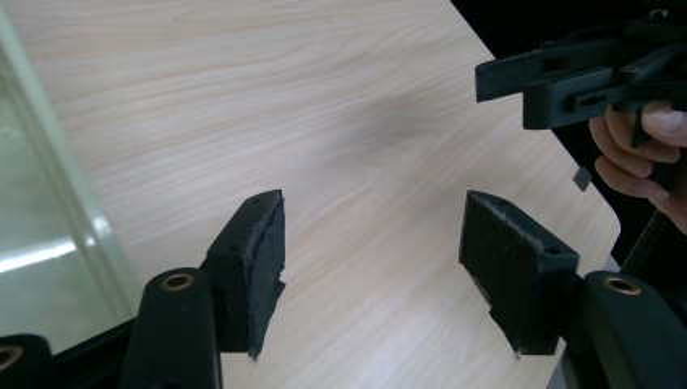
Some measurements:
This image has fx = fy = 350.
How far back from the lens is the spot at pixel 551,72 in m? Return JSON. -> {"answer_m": 0.222}
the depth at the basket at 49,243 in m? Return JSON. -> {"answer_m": 0.181}
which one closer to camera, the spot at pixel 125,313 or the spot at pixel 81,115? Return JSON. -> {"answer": "spot at pixel 125,313"}
